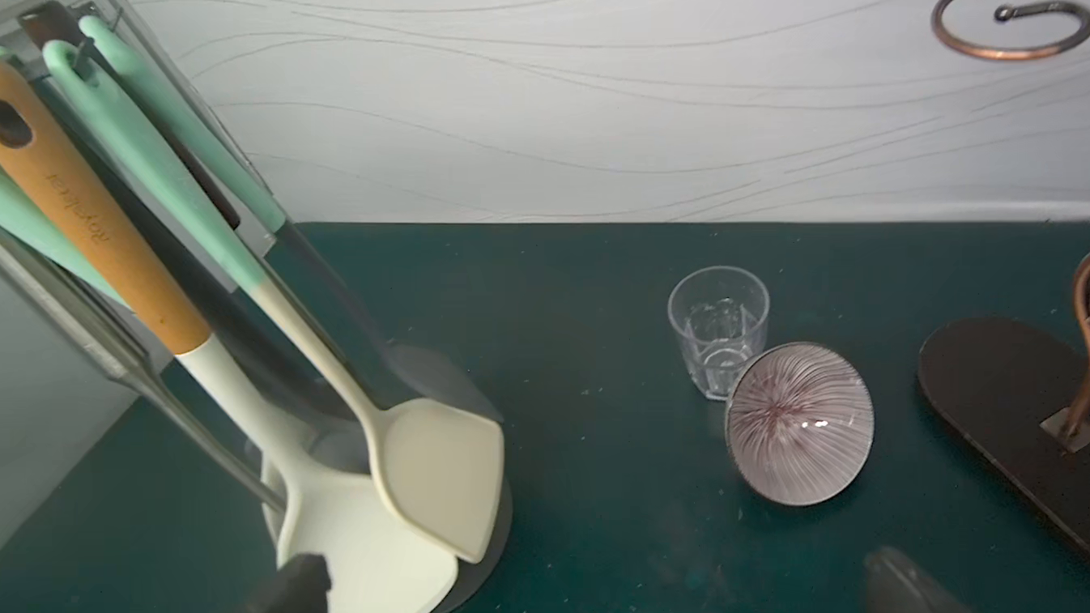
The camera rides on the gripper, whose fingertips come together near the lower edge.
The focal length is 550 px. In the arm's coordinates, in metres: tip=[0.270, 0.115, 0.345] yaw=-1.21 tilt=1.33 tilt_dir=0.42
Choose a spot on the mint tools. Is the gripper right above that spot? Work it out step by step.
Mint tools: at (162, 177)
Spot straight below the gripper: below the image
Offset right in the image ≈ -0.179 m
Offset up in the image ≈ 0.155 m
Image right, in the arm's axes = (cos(yaw), sin(yaw)) = (cos(-1.21), sin(-1.21)) = (0.353, -0.936)
Image up, in the arm's axes = (-sin(yaw), cos(yaw)) = (0.936, 0.353)
Move = offset right · image right + offset up · image up = -0.179 · (0.353, -0.936) + 0.155 · (0.936, 0.353) = (0.082, 0.222) m
New position = tip + move = (0.270, 0.115) + (0.082, 0.222) = (0.352, 0.337) m
Distance to move = √(0.082² + 0.222²) = 0.237 m
Lined up (within 0.02 m)? 0.237 ≥ 0.02, so no
